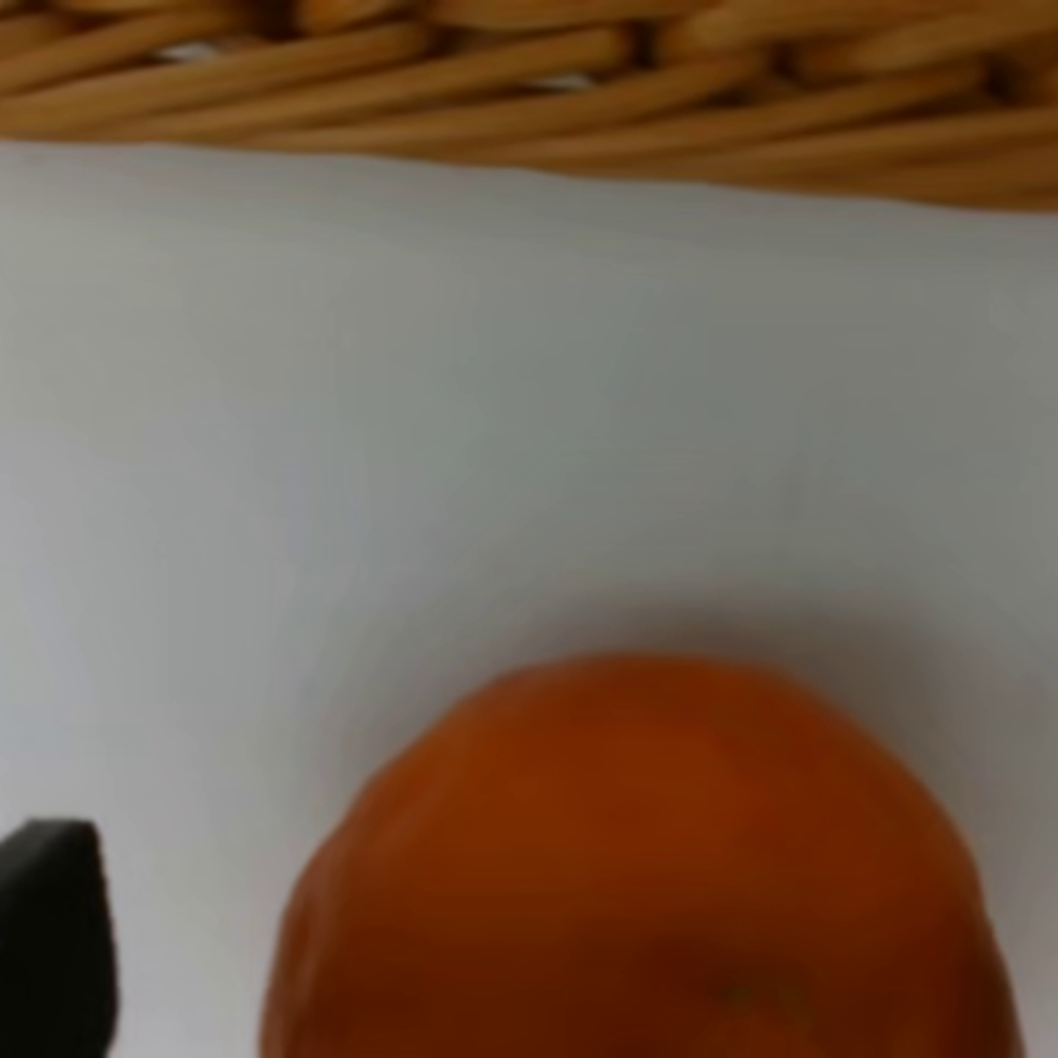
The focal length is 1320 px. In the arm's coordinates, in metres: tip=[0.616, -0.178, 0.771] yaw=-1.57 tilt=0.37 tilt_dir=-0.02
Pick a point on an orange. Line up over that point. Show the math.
Orange: pixel (633, 882)
Where the gripper would land: (615, 878)
Error right in the image ≈ 0.001 m
Error up in the image ≈ 0.000 m
Image right, in the arm's axes = (cos(yaw), sin(yaw)) = (cos(-1.57), sin(-1.57)) = (0.001, -1.000)
Image up, in the arm's axes = (-sin(yaw), cos(yaw)) = (1.000, 0.001)
Move = error right × image right + error up × image up = 0.001 × (0.001, -1.000) + 0.000 × (1.000, 0.001) = (0.000, -0.001) m
Target = tip + move = (0.616, -0.178) + (0.000, -0.001) = (0.616, -0.179) m
Length of the move = √(0.000² + (-0.001)²) = 0.001 m
Already lined up (within 0.02 m)? 0.001 < 0.02, so yes
